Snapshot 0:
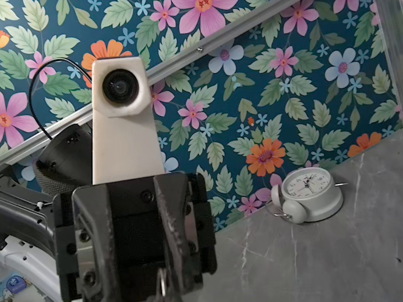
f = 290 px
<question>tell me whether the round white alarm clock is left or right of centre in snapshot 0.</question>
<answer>Right</answer>
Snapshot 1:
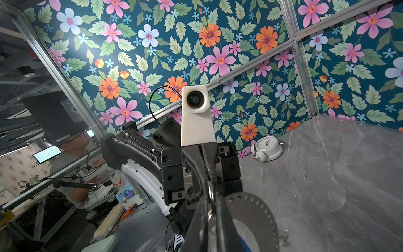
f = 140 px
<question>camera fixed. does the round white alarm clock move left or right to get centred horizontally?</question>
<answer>Left</answer>
